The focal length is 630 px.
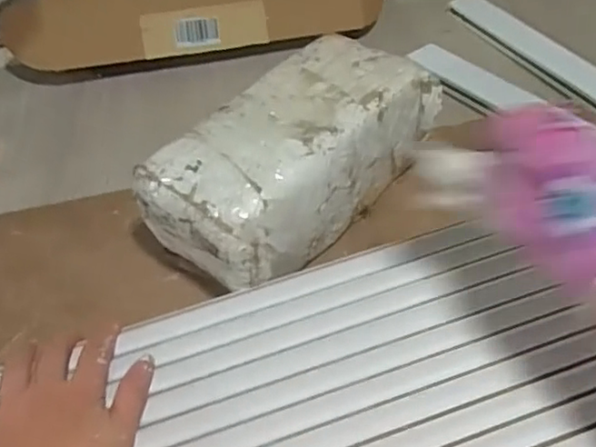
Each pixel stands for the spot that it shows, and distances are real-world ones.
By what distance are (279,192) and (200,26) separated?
0.364m

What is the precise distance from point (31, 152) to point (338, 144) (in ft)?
1.196

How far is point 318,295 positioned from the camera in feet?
1.466

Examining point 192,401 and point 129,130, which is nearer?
point 192,401

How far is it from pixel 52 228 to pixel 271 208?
245mm

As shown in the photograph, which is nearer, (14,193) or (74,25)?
(14,193)

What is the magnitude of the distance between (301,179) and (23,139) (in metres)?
0.387

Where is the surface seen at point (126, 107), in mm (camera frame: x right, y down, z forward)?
(-190, -128, 702)

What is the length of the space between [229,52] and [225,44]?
0.045 feet

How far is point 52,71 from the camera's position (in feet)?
2.329

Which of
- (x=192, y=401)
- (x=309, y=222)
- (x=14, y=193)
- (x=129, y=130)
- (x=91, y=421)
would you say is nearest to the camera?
(x=91, y=421)

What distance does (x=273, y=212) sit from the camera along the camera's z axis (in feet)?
1.400

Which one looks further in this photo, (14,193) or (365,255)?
(14,193)

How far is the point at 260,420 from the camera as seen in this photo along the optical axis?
0.386 metres

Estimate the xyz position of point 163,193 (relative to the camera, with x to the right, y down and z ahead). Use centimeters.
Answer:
(-9.5, -2.1, 44.5)

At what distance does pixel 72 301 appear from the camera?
0.511m

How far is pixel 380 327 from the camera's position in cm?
42.0

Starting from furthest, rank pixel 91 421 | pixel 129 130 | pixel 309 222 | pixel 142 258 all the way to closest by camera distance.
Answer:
pixel 129 130 → pixel 142 258 → pixel 309 222 → pixel 91 421

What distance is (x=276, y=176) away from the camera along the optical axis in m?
0.427

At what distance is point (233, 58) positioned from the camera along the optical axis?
751mm

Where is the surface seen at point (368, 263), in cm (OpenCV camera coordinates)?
(5.1, 2.9, 46.1)

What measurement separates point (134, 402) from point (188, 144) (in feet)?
0.607

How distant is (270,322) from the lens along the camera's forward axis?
17.13 inches
